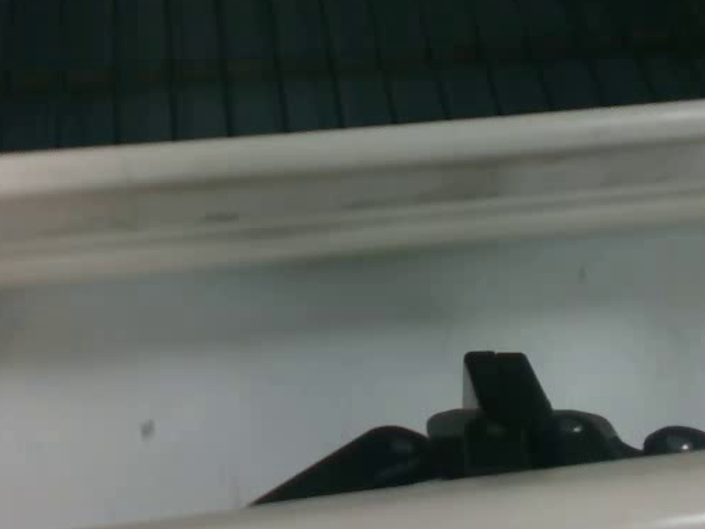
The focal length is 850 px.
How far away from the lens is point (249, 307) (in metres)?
0.361

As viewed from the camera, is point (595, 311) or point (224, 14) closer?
point (595, 311)

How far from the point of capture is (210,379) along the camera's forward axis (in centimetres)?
34.7

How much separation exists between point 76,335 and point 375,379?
12.4 centimetres

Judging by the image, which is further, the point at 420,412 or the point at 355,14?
the point at 355,14

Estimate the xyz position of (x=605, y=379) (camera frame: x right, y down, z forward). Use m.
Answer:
(0.104, 0.047, 0.353)

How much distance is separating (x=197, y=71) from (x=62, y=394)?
171 millimetres

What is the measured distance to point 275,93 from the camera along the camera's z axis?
407mm

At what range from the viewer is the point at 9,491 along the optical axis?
0.326m

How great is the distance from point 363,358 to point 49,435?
12.6 cm

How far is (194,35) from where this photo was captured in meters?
0.425

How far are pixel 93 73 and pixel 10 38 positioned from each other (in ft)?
0.160

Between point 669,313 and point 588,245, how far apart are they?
44 mm

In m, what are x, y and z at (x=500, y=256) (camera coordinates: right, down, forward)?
(0.065, -0.003, 0.375)

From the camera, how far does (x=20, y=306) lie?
1.176ft

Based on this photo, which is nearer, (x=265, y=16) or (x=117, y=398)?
(x=117, y=398)

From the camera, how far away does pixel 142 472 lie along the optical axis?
0.332 metres

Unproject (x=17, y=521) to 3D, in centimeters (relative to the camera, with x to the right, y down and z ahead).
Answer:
(-12.3, 9.5, 32.1)

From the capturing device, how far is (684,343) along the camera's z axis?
0.360m

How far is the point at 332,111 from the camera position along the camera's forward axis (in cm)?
40.2

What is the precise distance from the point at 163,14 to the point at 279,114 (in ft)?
0.287
